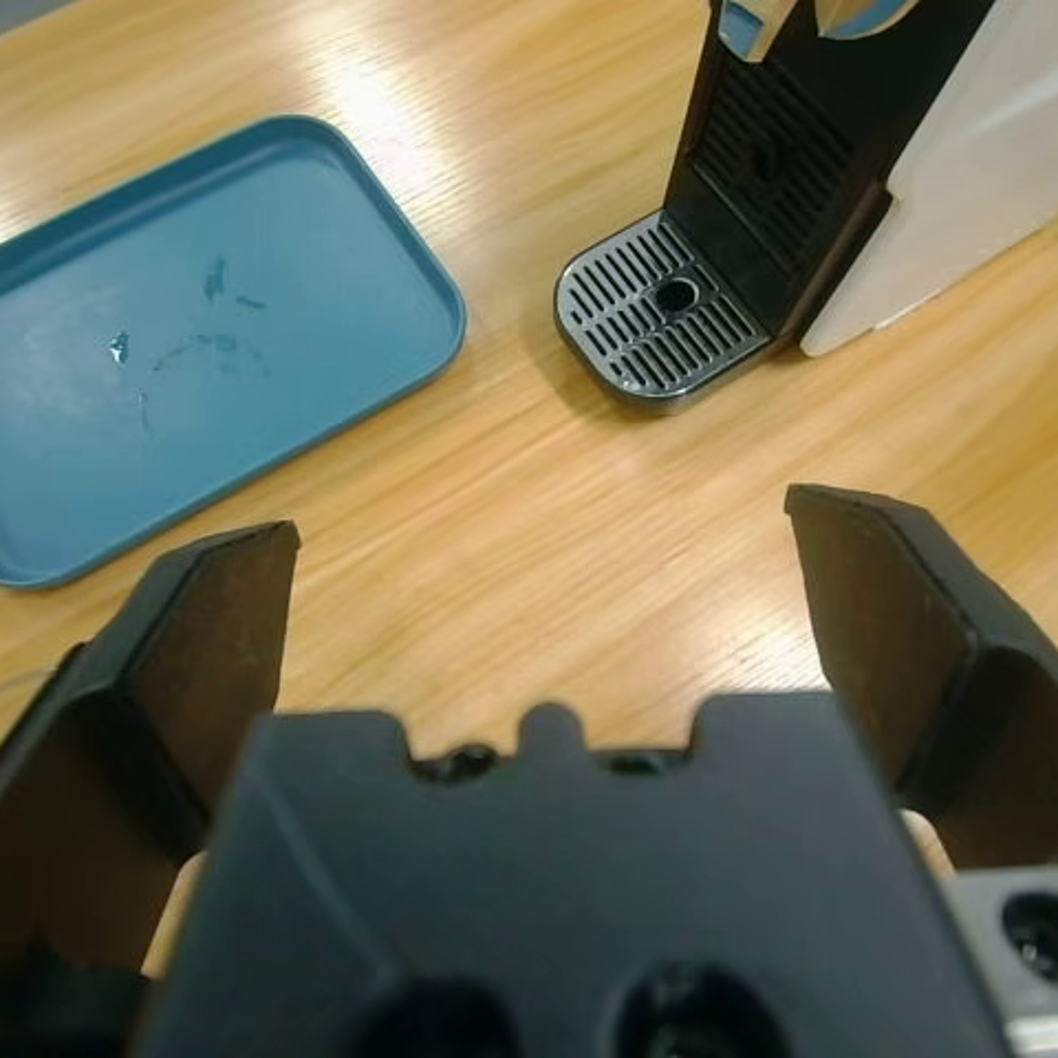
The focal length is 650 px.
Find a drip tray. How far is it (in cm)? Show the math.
Pixel: (646, 314)
Endpoints: (592, 249), (709, 386)
Apparent size = √((709 − 592)² + (386 − 249)²) = 180 px
True size ≈ 8.4 cm
Depth = focal length × true size / apparent size = 650 × 8.4 / 180 = 30.3 cm
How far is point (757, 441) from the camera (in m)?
0.30
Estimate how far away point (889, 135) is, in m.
0.19
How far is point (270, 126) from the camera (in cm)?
32.8
